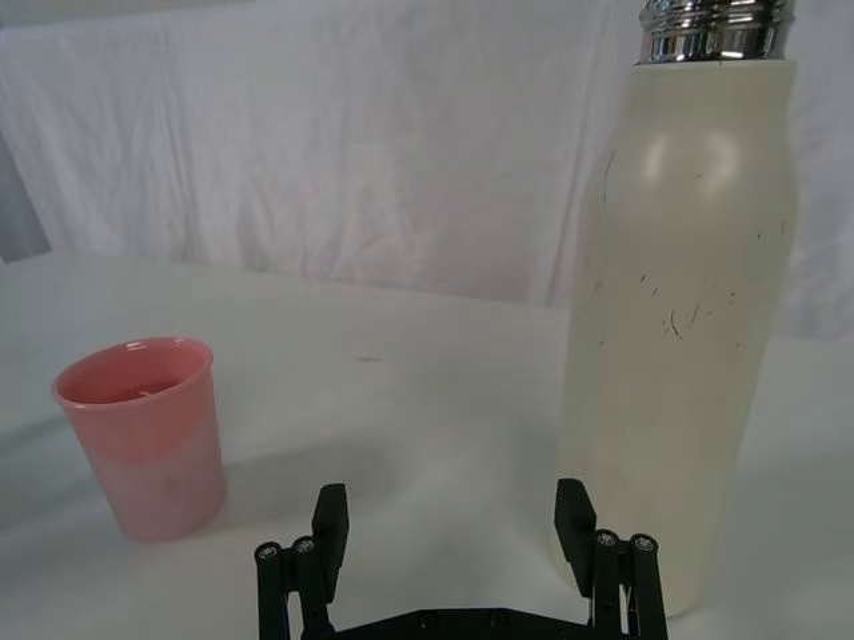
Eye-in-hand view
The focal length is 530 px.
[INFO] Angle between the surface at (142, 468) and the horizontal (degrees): 85°
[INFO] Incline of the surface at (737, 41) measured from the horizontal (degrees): 80°
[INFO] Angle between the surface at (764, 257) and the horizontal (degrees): 90°
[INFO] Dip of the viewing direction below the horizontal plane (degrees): 23°
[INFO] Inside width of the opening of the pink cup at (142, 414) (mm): 61 mm
